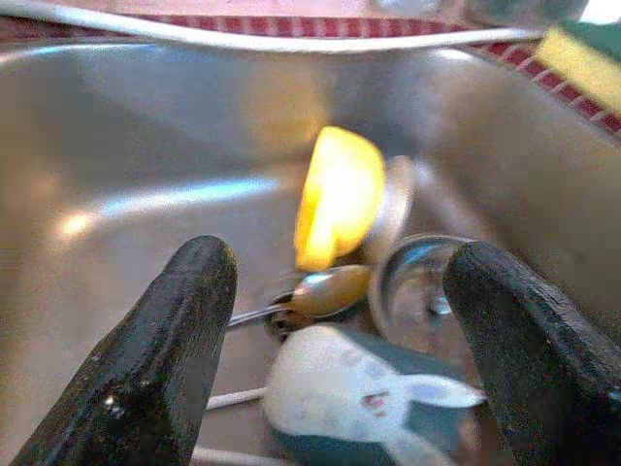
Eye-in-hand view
Along the camera's viewing axis, the spot at pixel (86, 267) is 28.9 cm out.
When the spot at pixel (441, 62) and the spot at pixel (593, 33) are compared by distance to the camera, the closer is the spot at pixel (593, 33).
Measured in 3D, the distance from the spot at pixel (86, 267) to the spot at pixel (453, 416) is 26.5 cm.
